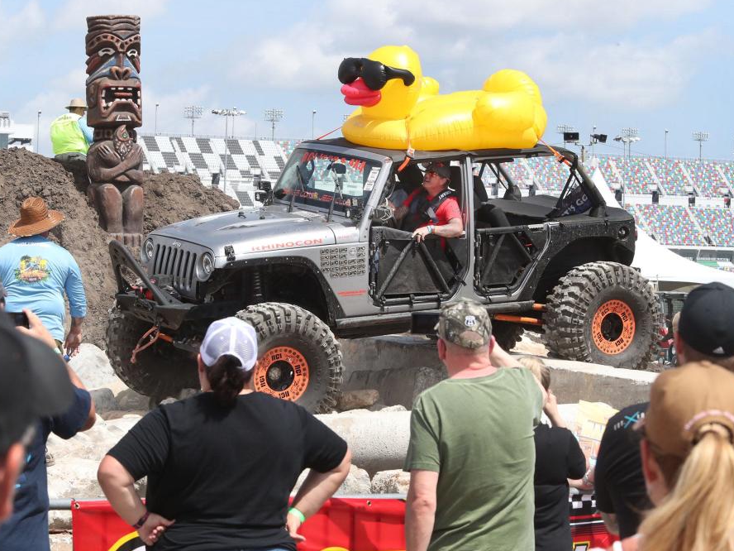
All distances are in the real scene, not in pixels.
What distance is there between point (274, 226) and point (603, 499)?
10.7 meters

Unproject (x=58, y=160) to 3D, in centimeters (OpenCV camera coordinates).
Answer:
(-447, -166, 2953)

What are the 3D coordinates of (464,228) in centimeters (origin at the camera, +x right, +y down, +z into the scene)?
(81, -39, 1703)

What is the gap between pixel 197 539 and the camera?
6194mm

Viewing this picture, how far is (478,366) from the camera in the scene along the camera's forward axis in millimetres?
6991

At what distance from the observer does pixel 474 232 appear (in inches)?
679

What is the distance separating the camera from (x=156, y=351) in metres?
17.7

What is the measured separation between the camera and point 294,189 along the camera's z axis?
17944mm

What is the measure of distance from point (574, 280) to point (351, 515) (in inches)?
365

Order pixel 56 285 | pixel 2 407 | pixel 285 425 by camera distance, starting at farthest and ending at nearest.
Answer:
pixel 56 285
pixel 285 425
pixel 2 407

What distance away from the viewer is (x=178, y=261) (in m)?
16.1

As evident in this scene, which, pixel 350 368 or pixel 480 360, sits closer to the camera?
pixel 480 360

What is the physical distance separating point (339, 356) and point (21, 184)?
13520 millimetres

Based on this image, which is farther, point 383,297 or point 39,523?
point 383,297

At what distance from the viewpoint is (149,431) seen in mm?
6232

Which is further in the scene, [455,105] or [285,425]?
[455,105]

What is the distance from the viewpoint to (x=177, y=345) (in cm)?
1573

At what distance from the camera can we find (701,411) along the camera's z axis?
3794 millimetres

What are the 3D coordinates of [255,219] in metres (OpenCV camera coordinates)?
(-0.91, -0.46, 16.71)

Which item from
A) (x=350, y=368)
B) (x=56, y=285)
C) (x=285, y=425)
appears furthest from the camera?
(x=350, y=368)

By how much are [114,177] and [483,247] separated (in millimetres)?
11210

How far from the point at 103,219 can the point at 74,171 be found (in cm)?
160

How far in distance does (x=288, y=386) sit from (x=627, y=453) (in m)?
10.4
